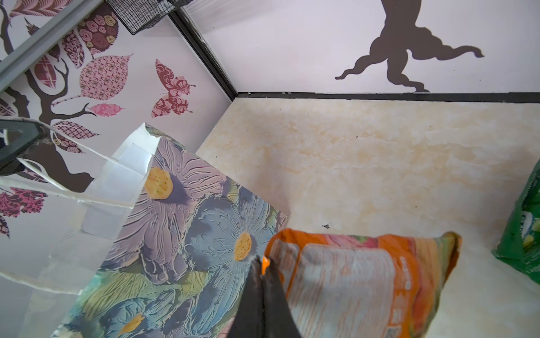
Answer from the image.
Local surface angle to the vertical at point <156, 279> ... 1°
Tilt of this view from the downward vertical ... 43°
